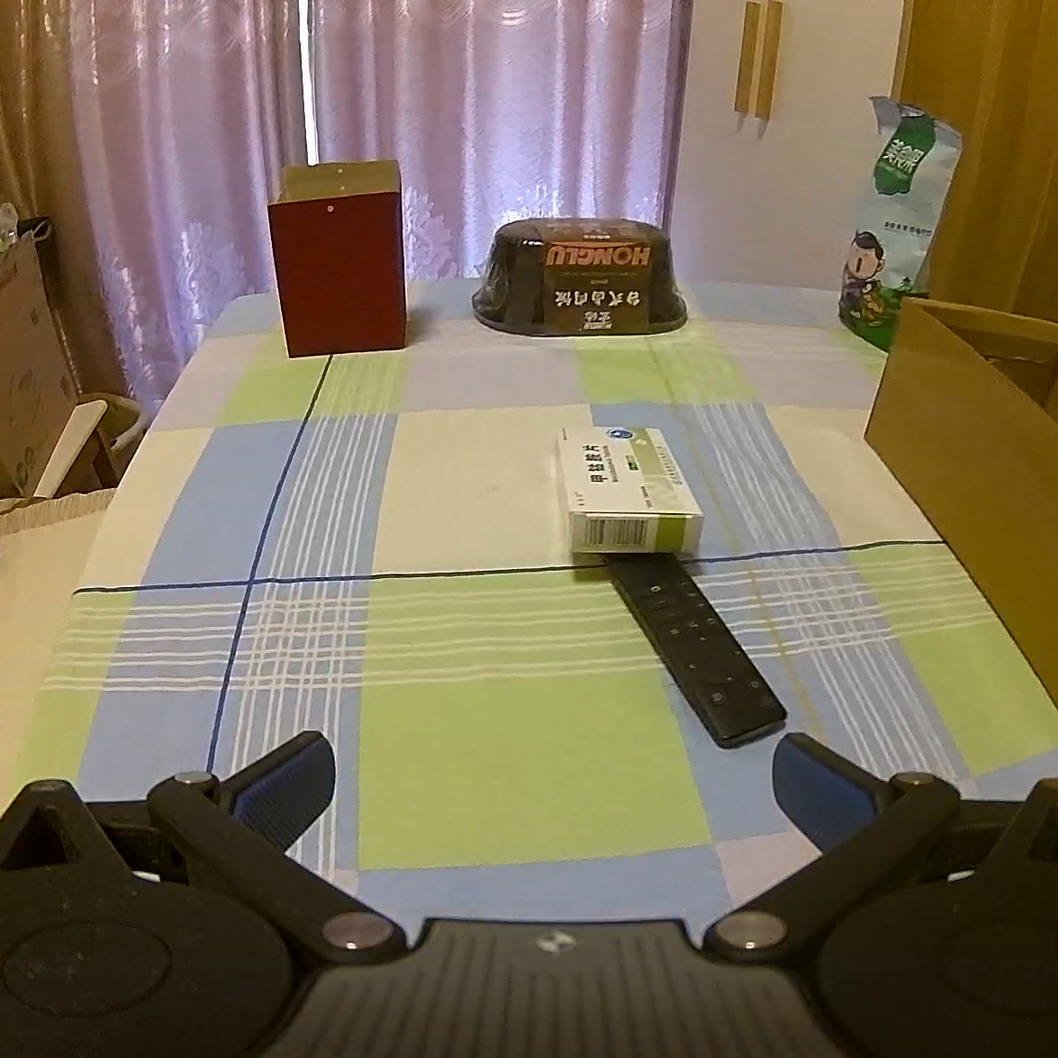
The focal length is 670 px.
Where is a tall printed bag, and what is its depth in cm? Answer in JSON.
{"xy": [900, 226], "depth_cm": 54.2}
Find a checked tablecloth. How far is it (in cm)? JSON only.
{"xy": [482, 721], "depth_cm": 30.2}
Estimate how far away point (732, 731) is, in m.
0.29
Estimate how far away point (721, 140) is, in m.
1.06
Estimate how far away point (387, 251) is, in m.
0.50
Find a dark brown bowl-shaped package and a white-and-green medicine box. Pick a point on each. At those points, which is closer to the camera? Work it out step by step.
Dark brown bowl-shaped package: at (581, 280), depth ≈ 56.5 cm
White-and-green medicine box: at (630, 492), depth ≈ 36.5 cm
Depths: 36.5 < 56.5
Closer to the camera: white-and-green medicine box
